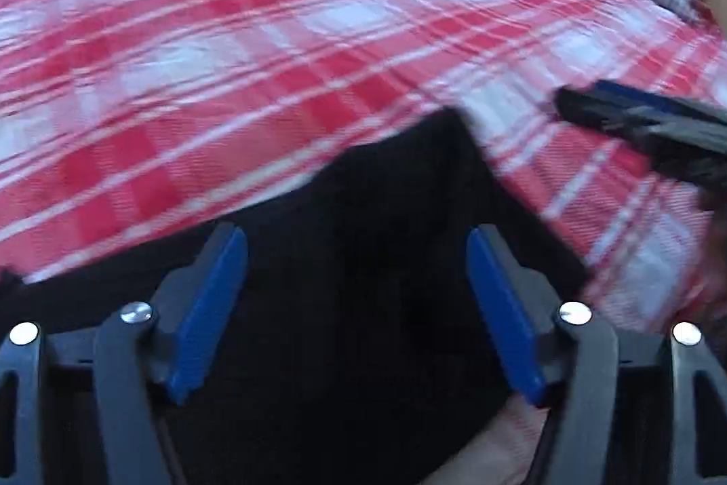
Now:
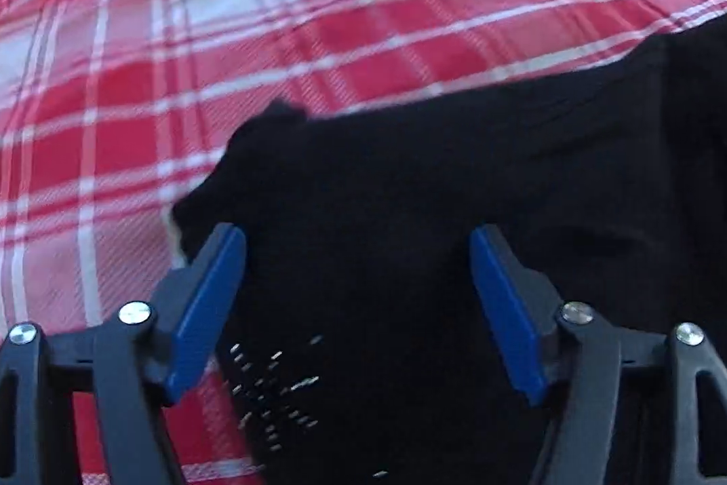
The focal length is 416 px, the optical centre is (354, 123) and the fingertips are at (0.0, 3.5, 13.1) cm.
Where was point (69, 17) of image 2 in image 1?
out of view
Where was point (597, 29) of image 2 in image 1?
[322, 126]
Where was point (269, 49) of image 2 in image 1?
[23, 196]
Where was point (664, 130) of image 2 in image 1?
[341, 256]
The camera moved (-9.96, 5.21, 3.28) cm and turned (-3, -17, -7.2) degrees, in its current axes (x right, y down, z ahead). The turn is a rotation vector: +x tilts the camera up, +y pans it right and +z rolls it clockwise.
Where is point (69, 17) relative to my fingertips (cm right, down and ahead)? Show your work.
In image 1: out of view, so can't triangulate
Depth by eye ~ 23.7 cm
Right of the camera ~ -20.1 cm
Down from the camera ~ -7.5 cm
From the fingertips = (right, down, depth) - fingertips = (-20.1, -7.5, 23.7) - (0.0, 3.5, 13.1) = (-20.1, -11.0, 10.6) cm
Between the fingers? no
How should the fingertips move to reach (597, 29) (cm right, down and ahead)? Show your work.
In image 1: (322, 126)
Lens distortion: too large to triangulate
Depth by eye ~ 23.2 cm
Right of the camera ~ 15.8 cm
Down from the camera ~ -6.1 cm
From the fingertips = (right, down, depth) - fingertips = (15.8, -6.1, 23.2) - (0.0, 3.5, 13.1) = (15.8, -9.6, 10.1) cm
Between the fingers? no
